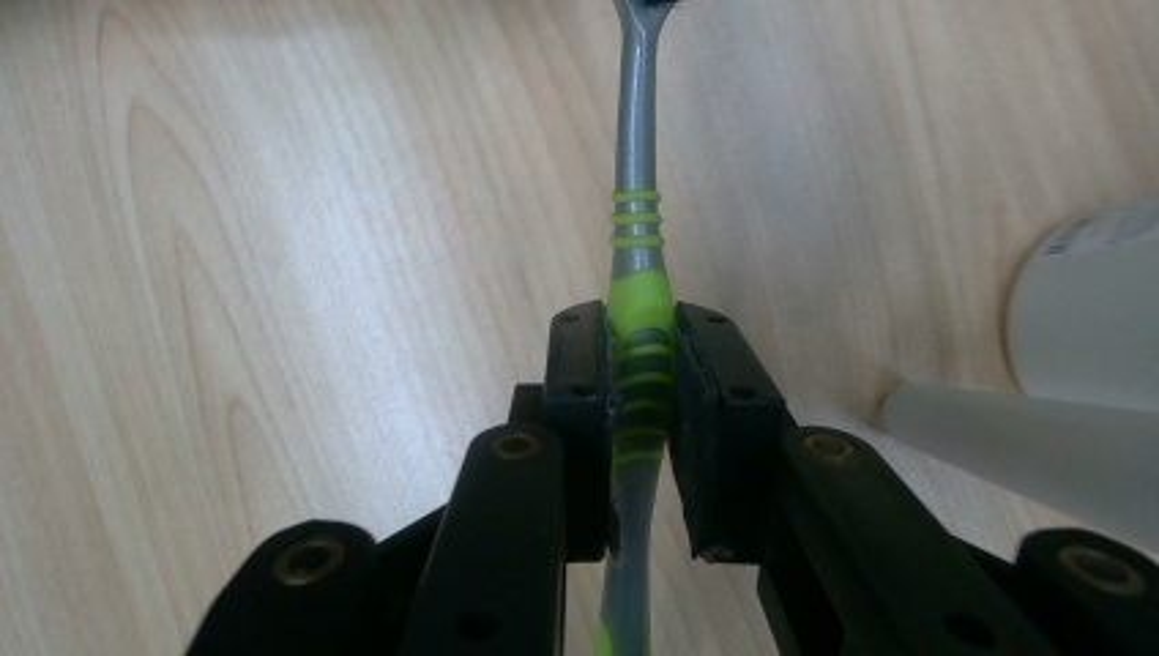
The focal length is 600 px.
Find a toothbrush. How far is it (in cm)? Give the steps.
Position in the image: (641, 318)
Edge pixels: (612, 327), (674, 329)
Apparent size = √((674 - 612)² + (329 - 327)²) = 62 px
Actual size ≈ 1.0 cm
Distance = focal length · actual size / apparent size = 600 · 1.0 / 62 = 9.7 cm
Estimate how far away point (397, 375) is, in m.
0.17
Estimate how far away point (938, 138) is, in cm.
17.0
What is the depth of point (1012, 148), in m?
0.17
